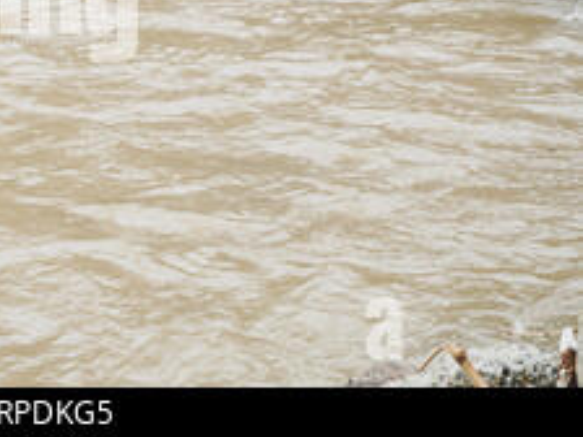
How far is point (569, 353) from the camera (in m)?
4.633
